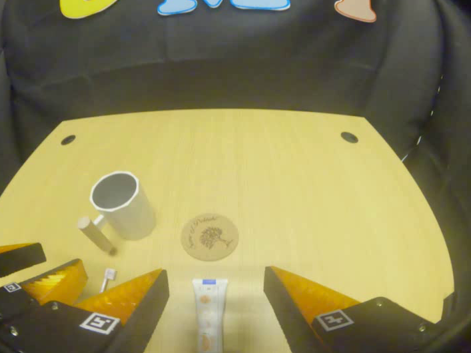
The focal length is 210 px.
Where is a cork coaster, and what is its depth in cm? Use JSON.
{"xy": [208, 234], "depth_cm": 33.6}
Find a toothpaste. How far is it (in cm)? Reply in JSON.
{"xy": [208, 288], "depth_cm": 26.4}
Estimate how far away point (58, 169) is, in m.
0.50
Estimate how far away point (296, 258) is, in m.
0.29
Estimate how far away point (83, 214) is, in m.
0.38
